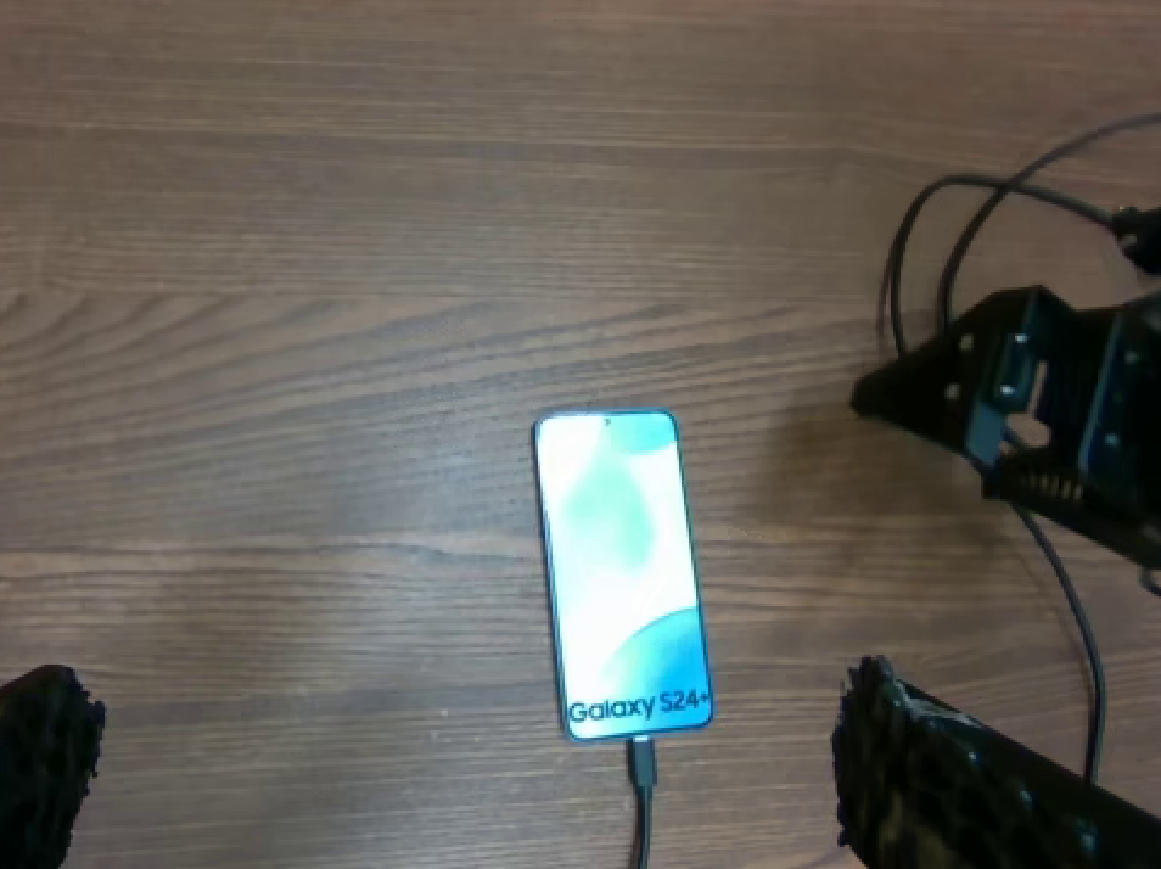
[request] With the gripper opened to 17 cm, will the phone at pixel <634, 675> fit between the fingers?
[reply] Yes.
